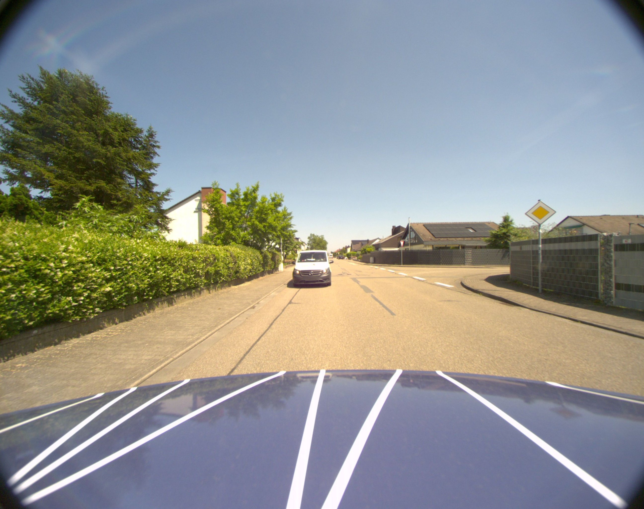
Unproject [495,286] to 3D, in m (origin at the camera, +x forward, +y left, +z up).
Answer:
(10.47, -7.99, -1.37)

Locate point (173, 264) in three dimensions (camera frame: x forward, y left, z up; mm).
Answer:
(6540, 4329, -218)

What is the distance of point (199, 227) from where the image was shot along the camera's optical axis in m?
25.6

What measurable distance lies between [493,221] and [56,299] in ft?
160

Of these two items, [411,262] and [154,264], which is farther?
[411,262]

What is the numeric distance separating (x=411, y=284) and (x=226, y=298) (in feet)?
30.2

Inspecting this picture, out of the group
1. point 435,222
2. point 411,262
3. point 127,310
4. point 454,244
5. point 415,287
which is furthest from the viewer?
point 435,222

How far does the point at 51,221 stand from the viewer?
235 inches

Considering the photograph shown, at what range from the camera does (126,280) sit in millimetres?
4901

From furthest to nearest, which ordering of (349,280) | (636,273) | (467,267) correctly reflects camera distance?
(467,267)
(349,280)
(636,273)

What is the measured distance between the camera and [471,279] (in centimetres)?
1340

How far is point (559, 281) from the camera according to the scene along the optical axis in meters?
7.45

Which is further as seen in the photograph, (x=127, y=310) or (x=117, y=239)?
(x=117, y=239)

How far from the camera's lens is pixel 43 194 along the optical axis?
14060mm

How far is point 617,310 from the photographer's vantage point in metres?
5.80

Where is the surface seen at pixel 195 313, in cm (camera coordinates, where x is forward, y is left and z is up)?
(671, 380, -166)

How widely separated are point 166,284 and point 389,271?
1866 cm

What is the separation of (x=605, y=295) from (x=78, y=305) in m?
12.1

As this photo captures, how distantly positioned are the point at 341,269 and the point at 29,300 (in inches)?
869

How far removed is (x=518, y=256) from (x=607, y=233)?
38.4 m

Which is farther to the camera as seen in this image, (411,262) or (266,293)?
(411,262)

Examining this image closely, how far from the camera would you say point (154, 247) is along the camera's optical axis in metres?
6.44

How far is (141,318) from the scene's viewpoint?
5.68 m
